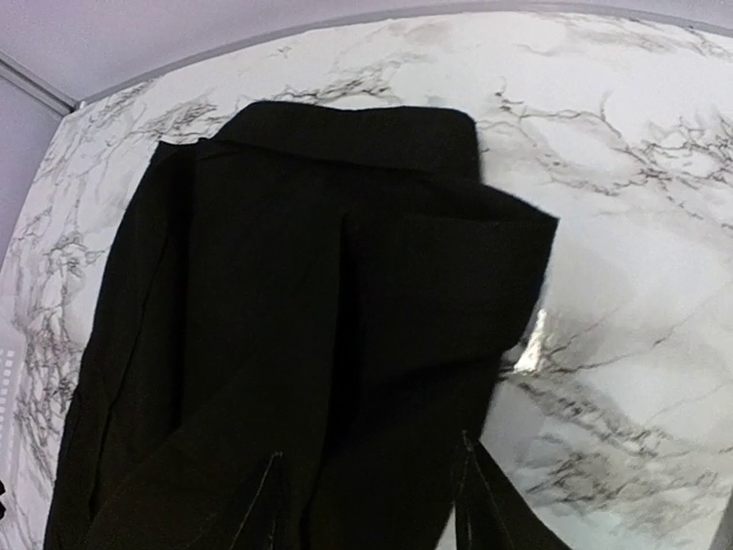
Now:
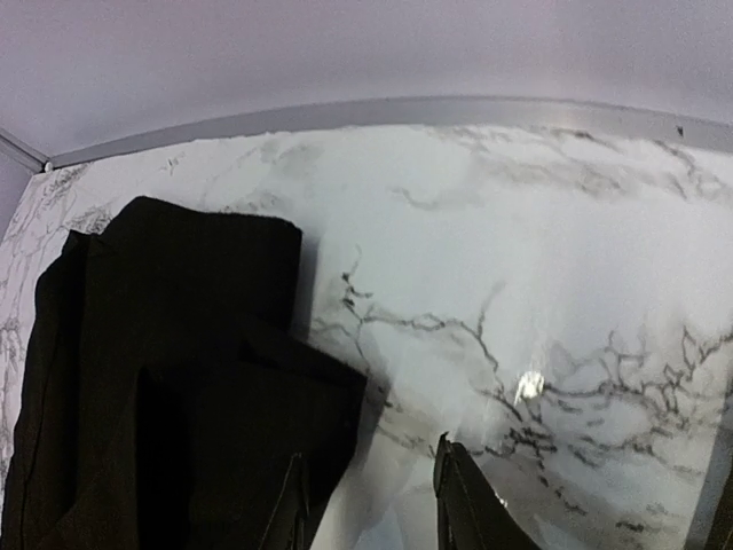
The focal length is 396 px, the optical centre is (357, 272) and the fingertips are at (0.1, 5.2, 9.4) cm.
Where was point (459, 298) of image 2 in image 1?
[584, 100]
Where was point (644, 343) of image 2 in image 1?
[700, 123]
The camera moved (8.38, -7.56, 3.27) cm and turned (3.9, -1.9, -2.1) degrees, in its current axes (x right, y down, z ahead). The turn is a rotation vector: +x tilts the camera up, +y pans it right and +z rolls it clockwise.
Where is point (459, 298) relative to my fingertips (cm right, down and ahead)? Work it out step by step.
Match in image 1: (584, 100)
Lens distortion: too large to triangulate
Depth ~ 12.4 cm
Right of the camera = (x - centre x) * depth / focal length = (459 - 357) * 12.4 / 396 = 3.2 cm
Down from the camera = (y - centre y) * depth / focal length = (298 - 272) * 12.4 / 396 = 0.8 cm
From the fingertips = (right, down, depth) - fingertips = (3.2, 0.8, 12.4) - (0.1, 5.2, 9.4) = (3.1, -4.4, 3.0) cm
Between the fingers? no
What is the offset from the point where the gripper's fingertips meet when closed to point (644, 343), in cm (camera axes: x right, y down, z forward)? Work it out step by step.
Match in image 1: (700, 123)
Lens distortion: too large to triangulate
Depth ~ 9.3 cm
Right of the camera ~ 8.4 cm
Down from the camera ~ 2.1 cm
From the fingertips = (right, down, depth) - fingertips = (8.4, 2.1, 9.3) - (0.1, 5.2, 9.4) = (8.3, -3.1, -0.1) cm
Between the fingers? no
